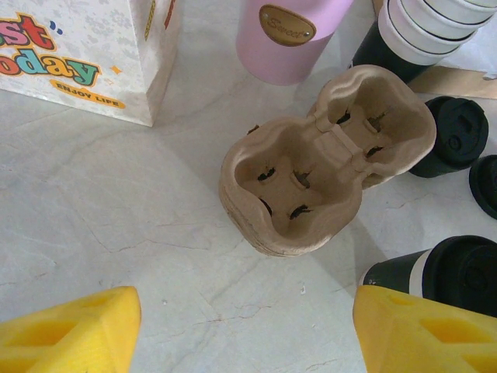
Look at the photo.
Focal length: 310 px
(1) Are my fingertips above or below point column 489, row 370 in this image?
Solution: above
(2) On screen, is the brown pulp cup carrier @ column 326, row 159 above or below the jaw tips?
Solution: above
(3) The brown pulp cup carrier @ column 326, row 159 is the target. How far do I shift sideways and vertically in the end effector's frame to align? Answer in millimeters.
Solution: right by 71 mm, down by 22 mm
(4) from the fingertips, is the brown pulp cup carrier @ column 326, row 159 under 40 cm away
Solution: yes
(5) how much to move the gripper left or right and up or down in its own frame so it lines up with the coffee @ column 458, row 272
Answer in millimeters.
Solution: right by 143 mm, down by 67 mm
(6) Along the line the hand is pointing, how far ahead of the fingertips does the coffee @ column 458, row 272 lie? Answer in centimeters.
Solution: ~8.8 cm
